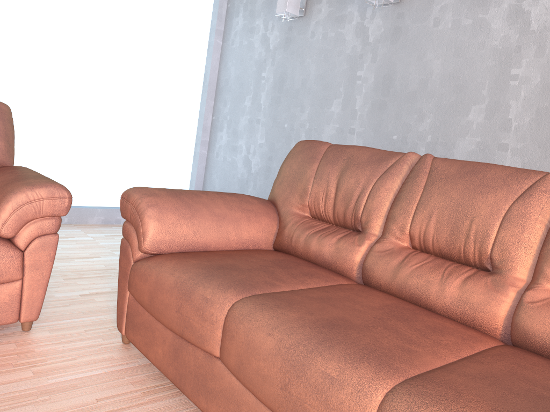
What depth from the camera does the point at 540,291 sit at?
4.52 ft

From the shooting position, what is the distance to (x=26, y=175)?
2.04 metres

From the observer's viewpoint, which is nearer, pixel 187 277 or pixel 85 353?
pixel 187 277

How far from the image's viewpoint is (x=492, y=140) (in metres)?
2.58

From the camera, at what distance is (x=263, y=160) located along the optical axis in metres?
4.02

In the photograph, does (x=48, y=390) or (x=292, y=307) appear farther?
(x=48, y=390)

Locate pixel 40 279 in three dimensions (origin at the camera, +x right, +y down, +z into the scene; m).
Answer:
(-0.95, 0.30, 1.92)

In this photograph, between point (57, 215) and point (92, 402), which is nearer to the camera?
point (92, 402)

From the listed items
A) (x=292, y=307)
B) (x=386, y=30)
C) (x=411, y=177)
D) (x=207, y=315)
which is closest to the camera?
(x=292, y=307)

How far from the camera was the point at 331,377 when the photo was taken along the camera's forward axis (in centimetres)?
109

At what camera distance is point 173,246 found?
1.86 metres

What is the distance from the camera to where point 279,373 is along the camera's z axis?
47.0 inches

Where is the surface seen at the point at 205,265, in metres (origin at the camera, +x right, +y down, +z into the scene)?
(-0.24, 0.21, 1.67)

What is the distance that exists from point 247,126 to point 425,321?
9.96 feet

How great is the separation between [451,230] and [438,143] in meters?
1.32

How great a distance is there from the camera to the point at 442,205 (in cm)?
167

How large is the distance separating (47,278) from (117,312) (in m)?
0.32

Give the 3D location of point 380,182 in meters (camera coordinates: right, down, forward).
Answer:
(0.42, -0.09, 1.90)

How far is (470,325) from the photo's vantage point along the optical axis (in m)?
1.46

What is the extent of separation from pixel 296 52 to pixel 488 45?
156 centimetres

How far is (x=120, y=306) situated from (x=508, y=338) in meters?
1.43

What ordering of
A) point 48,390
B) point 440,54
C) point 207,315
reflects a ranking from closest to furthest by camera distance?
point 207,315 < point 48,390 < point 440,54

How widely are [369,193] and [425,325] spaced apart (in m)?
0.66
